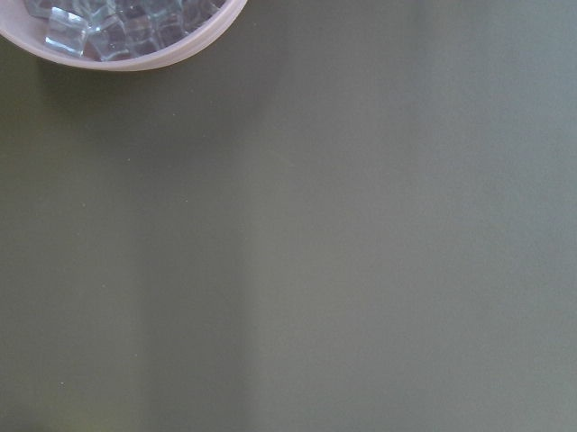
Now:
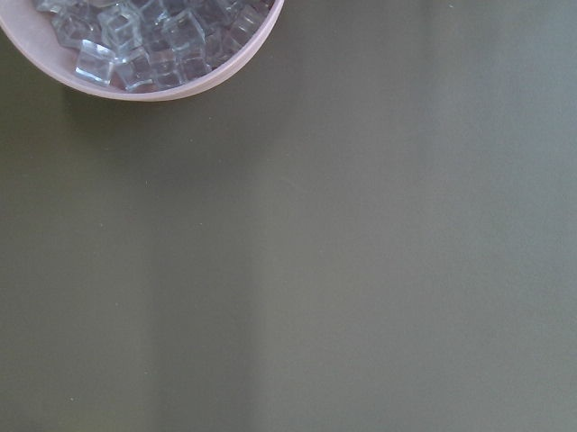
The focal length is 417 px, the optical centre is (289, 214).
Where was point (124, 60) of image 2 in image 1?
[98, 29]
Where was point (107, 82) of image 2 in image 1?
[80, 52]
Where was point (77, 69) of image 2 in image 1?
[47, 39]
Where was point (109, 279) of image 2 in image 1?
[94, 260]
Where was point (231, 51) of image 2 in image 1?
[209, 16]
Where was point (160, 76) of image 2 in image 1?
[136, 45]
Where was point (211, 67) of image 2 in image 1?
[189, 33]
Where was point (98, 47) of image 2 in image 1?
[70, 15]
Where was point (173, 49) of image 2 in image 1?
[149, 15]
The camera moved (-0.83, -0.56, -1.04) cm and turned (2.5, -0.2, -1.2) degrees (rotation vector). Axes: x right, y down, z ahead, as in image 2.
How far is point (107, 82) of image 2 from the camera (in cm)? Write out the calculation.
Same point in image 1: (80, 52)
Lens distortion: small
Without the rotation = (80, 52) rotated by (-2.5, 0.2, 1.2) degrees = (88, 69)
Parallax in x = 88 - 107 = -19 px
Pixels from centre = 88 - 289 = -201 px
Depth = (focal length * move right - pixels from centre * move ahead) / parallax = (417 * (-0.83) - (-201) * (-1.04)) / (-19) = (-346.11 - 209.04) / (-19) = -555.15 / (-19) = 29.2 cm
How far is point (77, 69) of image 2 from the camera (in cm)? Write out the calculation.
Same point in image 1: (47, 39)
Lens distortion: small
Without the rotation = (47, 39) rotated by (-2.5, 0.2, 1.2) degrees = (57, 55)
Parallax in x = 57 - 77 = -20 px
Pixels from centre = 57 - 289 = -232 px
Depth = (focal length * move right - pixels from centre * move ahead) / parallax = (417 * (-0.83) - (-232) * (-1.04)) / (-20) = (-346.11 - 241.28) / (-20) = -587.39 / (-20) = 29.4 cm
